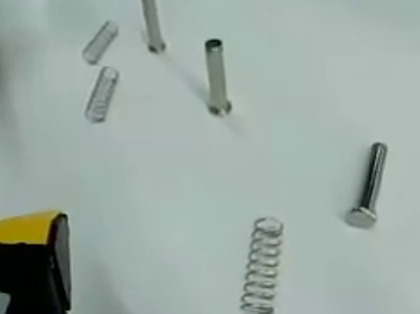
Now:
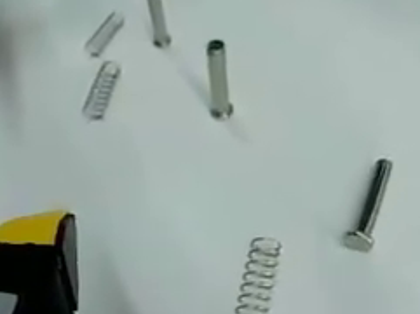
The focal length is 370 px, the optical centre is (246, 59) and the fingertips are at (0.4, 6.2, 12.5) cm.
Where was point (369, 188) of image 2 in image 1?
[367, 169]
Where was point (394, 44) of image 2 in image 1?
[380, 40]
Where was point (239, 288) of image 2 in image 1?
[246, 267]
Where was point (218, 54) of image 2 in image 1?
[216, 52]
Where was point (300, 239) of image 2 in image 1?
[303, 217]
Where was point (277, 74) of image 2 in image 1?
[270, 71]
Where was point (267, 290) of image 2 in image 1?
[272, 267]
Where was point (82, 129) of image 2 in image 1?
[84, 133]
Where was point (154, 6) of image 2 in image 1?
[149, 12]
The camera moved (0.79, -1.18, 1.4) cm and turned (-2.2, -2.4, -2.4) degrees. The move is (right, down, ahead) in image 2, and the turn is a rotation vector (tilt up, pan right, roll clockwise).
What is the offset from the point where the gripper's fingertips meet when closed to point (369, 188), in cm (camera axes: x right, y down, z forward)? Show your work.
In image 1: (367, 169)
Lens distortion: too large to triangulate
Depth ~ 20.4 cm
Right of the camera ~ 7.4 cm
Down from the camera ~ 7.8 cm
Offset = (right, down, depth) - fingertips = (7.4, 7.8, 20.4) - (0.4, 6.2, 12.5) = (7.0, 1.6, 7.9) cm
If I closed now, would that point be between the fingertips? no
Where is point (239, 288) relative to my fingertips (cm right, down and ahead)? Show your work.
In image 1: (246, 267)
Lens distortion: too large to triangulate
Depth ~ 15.9 cm
Right of the camera ~ -0.3 cm
Down from the camera ~ 11.4 cm
Offset = (right, down, depth) - fingertips = (-0.3, 11.4, 15.9) - (0.4, 6.2, 12.5) = (-0.7, 5.2, 3.4) cm
If I closed now, would that point be between the fingertips? no
